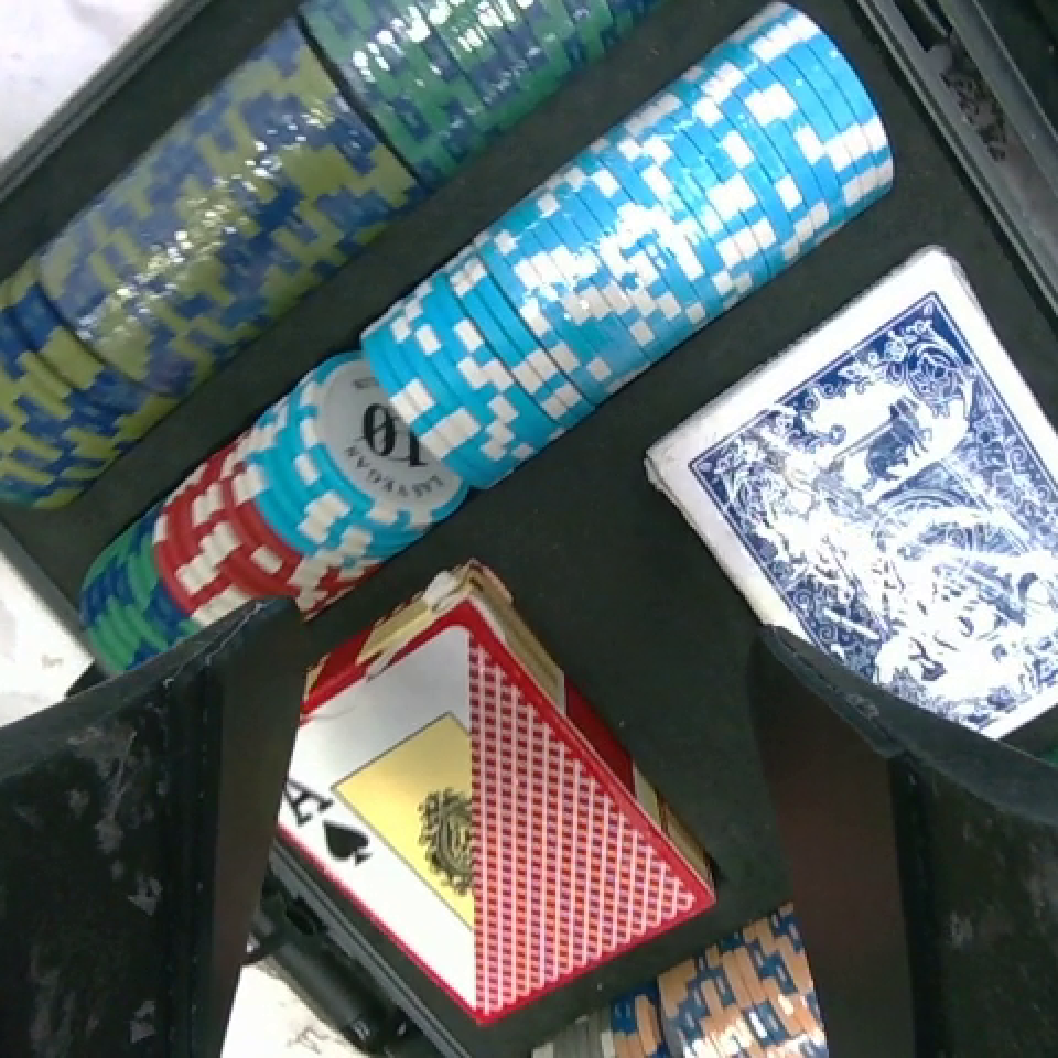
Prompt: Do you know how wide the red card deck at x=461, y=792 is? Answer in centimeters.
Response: approximately 9.1cm

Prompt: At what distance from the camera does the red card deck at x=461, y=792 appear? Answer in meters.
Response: approximately 0.180m

